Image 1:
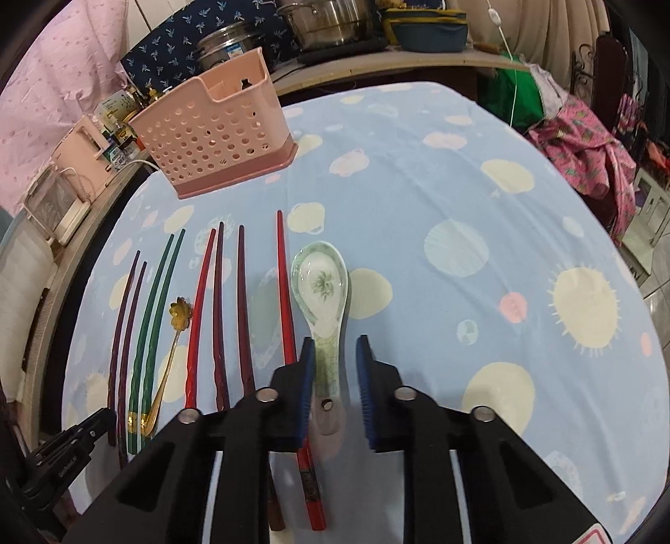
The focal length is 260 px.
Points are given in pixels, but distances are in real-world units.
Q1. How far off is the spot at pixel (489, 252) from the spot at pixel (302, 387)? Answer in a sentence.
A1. The distance separating the spot at pixel (302, 387) and the spot at pixel (489, 252) is roughly 0.146 m.

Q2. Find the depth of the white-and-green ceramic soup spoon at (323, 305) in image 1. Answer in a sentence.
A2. The image puts the white-and-green ceramic soup spoon at (323, 305) in image 1 at a depth of 0.158 m.

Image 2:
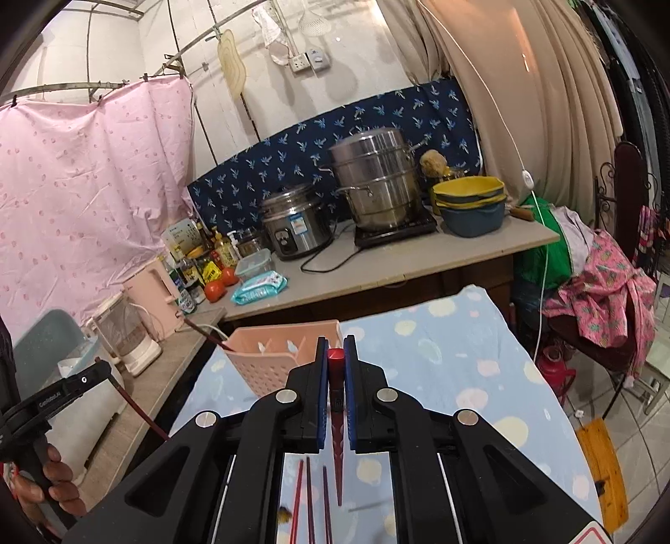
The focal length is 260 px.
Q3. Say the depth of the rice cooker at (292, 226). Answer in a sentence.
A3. The depth of the rice cooker at (292, 226) is 0.934 m.

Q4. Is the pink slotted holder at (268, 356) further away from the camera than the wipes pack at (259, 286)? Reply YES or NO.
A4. NO

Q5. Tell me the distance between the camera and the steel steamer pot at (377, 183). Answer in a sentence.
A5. The steel steamer pot at (377, 183) appears at a camera distance of 0.751 m.

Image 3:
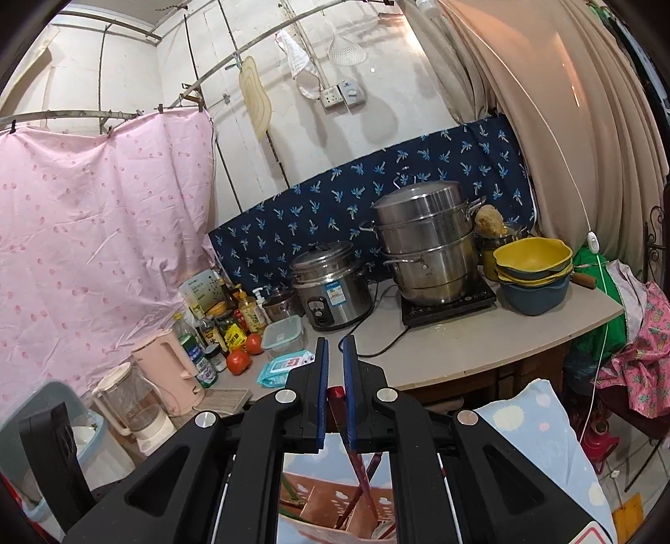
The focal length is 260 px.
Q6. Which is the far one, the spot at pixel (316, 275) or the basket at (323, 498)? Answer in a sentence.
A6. Ranking the spot at pixel (316, 275) and the basket at (323, 498) by depth, the farther comes out as the spot at pixel (316, 275).

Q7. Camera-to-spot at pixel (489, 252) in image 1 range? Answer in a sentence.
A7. The spot at pixel (489, 252) in image 1 sits 0.154 m from the camera.

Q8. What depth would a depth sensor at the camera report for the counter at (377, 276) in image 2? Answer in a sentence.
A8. The counter at (377, 276) in image 2 has a depth from the camera of 0.686 m.

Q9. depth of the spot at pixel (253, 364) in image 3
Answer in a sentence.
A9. From where the picture was taken, the spot at pixel (253, 364) in image 3 is about 0.839 m away.

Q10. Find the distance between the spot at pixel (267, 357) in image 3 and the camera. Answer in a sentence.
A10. By my estimate, the spot at pixel (267, 357) in image 3 is 0.857 m from the camera.

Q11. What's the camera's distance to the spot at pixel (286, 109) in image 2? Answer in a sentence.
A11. The camera sees the spot at pixel (286, 109) in image 2 at a depth of 1.059 m.

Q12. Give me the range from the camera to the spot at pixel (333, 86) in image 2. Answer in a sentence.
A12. The spot at pixel (333, 86) in image 2 sits 0.986 m from the camera.

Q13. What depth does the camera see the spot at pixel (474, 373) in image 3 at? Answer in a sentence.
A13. The camera's distance to the spot at pixel (474, 373) in image 3 comes out to 0.482 m.

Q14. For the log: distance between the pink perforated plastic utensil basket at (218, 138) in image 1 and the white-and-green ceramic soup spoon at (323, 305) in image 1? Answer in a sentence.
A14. Taking depth into account, the pink perforated plastic utensil basket at (218, 138) in image 1 and the white-and-green ceramic soup spoon at (323, 305) in image 1 are 0.228 m apart.

